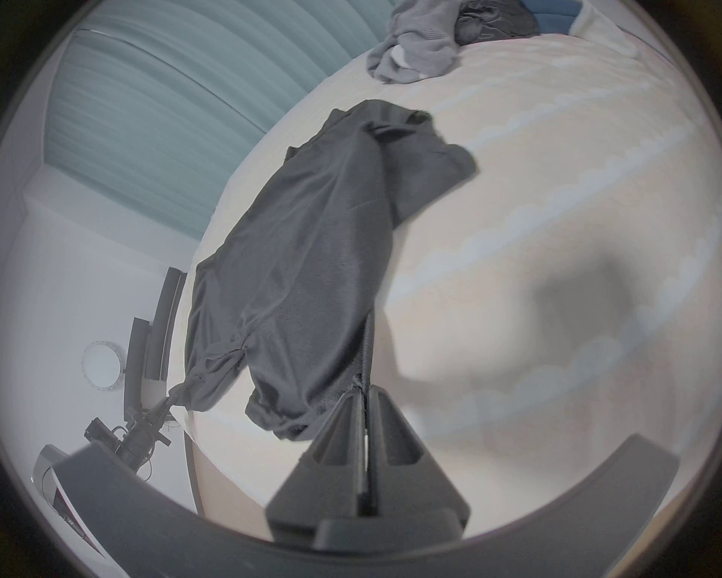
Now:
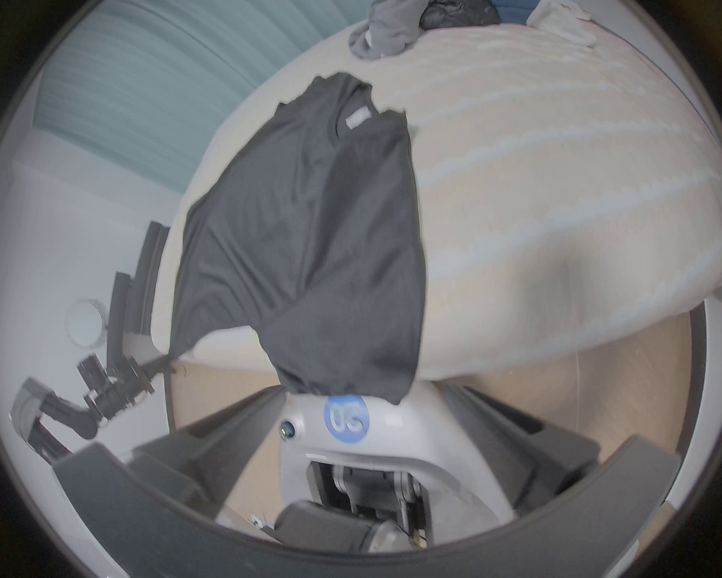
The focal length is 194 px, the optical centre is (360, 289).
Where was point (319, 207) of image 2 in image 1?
moved
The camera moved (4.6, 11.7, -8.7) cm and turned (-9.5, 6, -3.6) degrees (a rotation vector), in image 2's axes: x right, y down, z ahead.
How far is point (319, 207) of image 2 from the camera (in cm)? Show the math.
In image 1: it moved, so can't triangulate
Depth by eye ~ 17.4 cm
